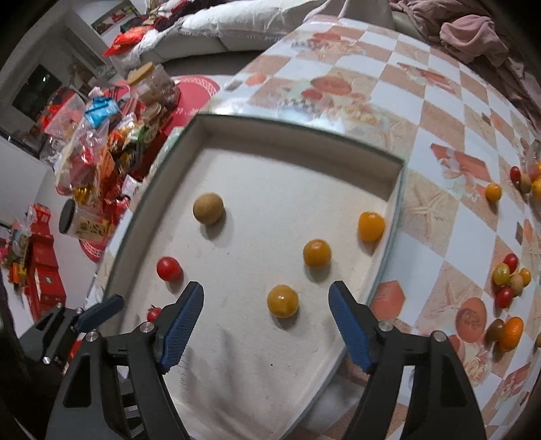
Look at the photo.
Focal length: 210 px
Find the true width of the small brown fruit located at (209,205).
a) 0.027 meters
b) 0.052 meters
a
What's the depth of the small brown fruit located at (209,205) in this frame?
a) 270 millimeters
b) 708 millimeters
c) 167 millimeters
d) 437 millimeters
c
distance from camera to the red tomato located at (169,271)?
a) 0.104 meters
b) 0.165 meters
b
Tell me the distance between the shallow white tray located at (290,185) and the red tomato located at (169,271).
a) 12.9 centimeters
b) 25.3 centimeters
a
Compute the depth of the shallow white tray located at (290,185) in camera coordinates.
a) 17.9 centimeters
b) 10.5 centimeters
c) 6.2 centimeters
a
